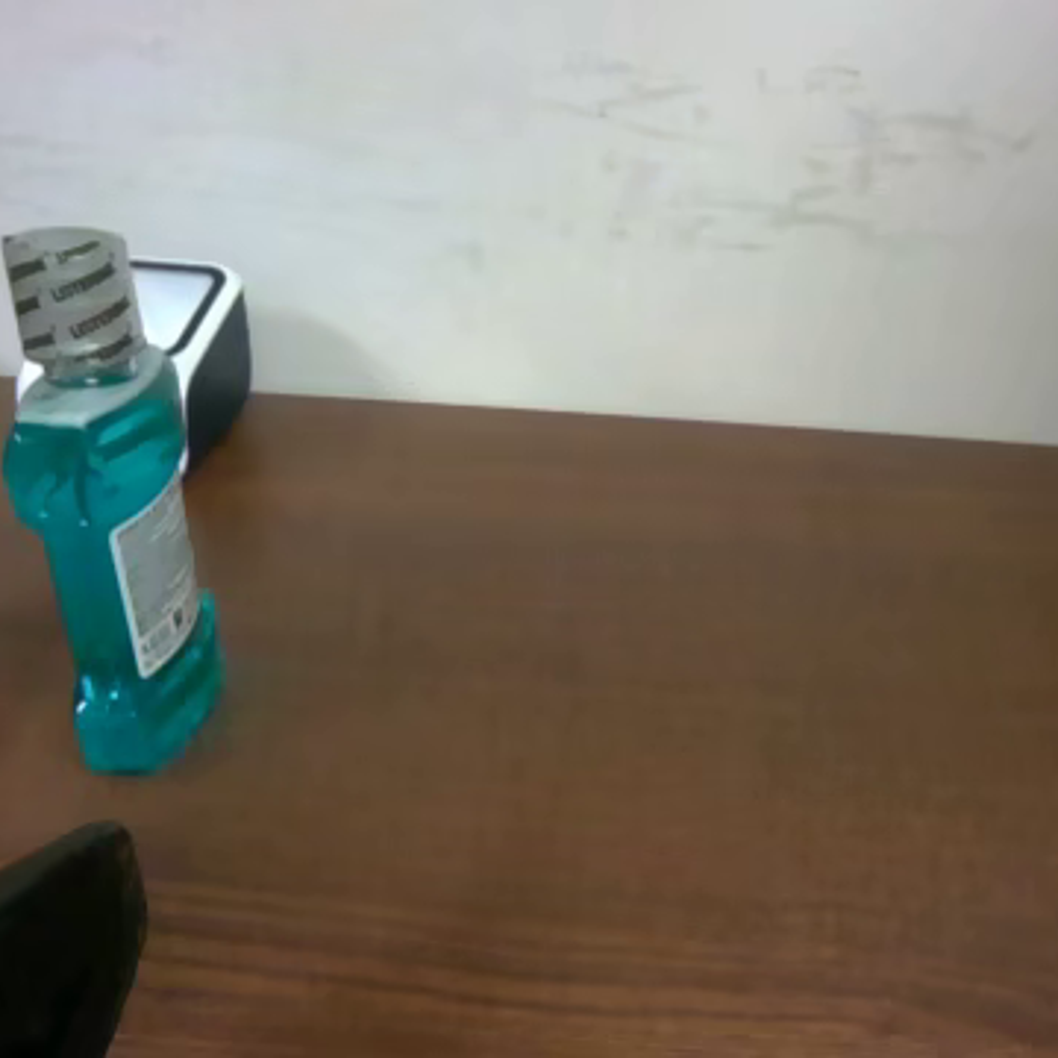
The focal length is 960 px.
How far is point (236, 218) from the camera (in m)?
0.581
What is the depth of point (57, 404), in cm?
27.1
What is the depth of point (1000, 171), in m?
0.557
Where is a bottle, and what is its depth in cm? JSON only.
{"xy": [95, 442], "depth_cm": 27.2}
